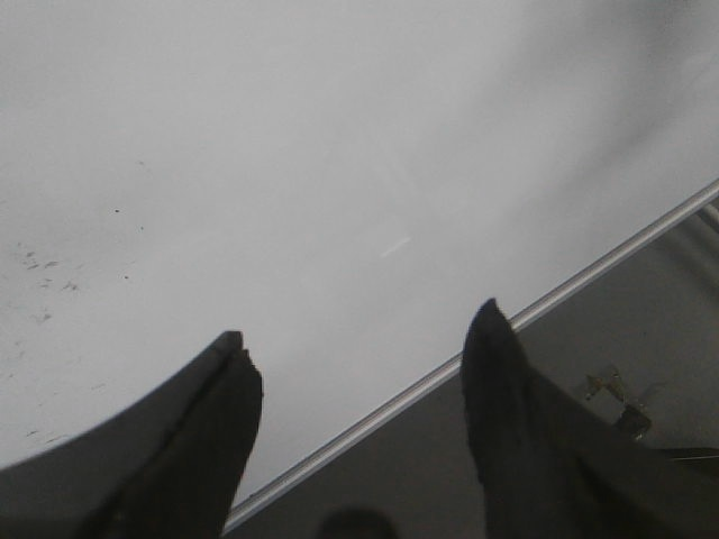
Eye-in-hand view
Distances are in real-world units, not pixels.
> How far is point (526, 495) to point (272, 386)?
0.326 metres
> How far is point (658, 47) to point (470, 106)?
0.152 metres
> How far is point (629, 441) to point (142, 76)?
0.278 metres
> In this picture, how far from the camera is point (629, 441)?
0.076 metres
> how far away is point (470, 106) from the camera in this shot
0.363 metres
